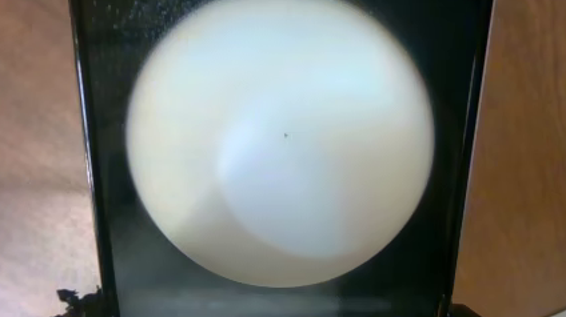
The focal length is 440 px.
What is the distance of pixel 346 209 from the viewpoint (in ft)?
0.26

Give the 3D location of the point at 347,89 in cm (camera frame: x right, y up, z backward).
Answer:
(1.1, 1.2, -7.4)

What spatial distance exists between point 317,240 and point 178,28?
4.5cm

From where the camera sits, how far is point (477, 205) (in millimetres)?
296

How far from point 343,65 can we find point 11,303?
0.952 ft

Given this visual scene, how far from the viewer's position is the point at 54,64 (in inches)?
7.04

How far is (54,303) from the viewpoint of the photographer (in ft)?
0.92

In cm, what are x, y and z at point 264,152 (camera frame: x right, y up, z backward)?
(-0.3, 0.1, -7.7)

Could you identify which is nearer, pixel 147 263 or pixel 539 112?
pixel 147 263

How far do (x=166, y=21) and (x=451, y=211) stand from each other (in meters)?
0.06

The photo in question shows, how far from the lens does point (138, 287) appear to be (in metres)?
0.09

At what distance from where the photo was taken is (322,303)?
8.7 centimetres

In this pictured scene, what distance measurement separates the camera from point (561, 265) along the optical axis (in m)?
0.38

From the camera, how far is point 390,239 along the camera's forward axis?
83 mm

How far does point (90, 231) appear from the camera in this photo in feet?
0.80

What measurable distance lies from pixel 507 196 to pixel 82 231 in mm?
274

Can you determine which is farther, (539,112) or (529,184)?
(529,184)

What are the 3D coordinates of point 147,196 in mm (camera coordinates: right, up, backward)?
(-25, -7, -79)

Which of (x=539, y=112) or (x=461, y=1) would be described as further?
(x=539, y=112)

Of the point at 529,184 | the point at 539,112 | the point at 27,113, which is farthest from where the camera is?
the point at 529,184

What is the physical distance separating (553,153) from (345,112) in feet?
0.85

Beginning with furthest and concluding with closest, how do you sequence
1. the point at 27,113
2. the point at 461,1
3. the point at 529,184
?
the point at 529,184 → the point at 27,113 → the point at 461,1
